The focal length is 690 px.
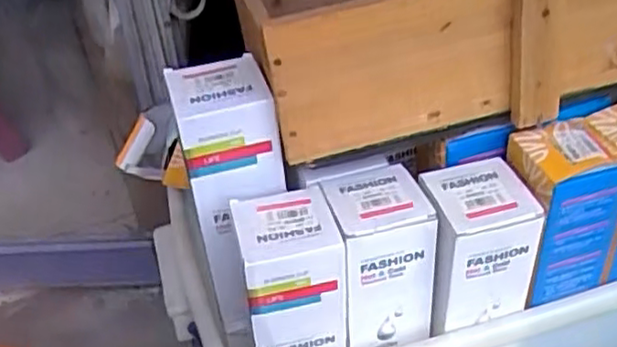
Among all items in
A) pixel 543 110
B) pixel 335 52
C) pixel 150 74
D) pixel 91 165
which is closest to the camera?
pixel 335 52

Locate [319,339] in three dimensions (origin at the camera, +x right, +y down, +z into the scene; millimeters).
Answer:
(9, 139, 582)

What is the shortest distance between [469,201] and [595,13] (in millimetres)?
179

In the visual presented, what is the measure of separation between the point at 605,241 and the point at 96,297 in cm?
80.6

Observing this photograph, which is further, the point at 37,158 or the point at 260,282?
the point at 37,158

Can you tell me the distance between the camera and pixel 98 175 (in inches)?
55.14

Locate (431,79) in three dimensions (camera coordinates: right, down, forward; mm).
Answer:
(99, -75, 549)

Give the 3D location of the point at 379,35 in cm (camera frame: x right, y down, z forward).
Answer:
(5.3, -10.4, 51.1)

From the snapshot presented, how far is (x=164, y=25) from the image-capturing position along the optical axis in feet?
2.692

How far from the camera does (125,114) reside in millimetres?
1244

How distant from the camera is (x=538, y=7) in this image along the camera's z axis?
0.518 meters

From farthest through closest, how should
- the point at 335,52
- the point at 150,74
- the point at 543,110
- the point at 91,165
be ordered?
the point at 91,165 → the point at 150,74 → the point at 543,110 → the point at 335,52

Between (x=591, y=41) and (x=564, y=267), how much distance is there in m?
0.194

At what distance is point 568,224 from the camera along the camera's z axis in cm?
55.7

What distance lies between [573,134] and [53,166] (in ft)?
3.659

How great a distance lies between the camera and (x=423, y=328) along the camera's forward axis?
60.9 cm

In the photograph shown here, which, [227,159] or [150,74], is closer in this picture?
[227,159]

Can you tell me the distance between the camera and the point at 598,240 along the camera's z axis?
0.582 metres

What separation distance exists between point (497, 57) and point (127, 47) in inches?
21.54

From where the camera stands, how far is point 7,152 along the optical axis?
141.6 cm

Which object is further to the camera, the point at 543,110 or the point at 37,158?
the point at 37,158

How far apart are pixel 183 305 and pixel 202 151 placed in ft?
0.628

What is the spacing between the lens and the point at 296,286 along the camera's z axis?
539 millimetres
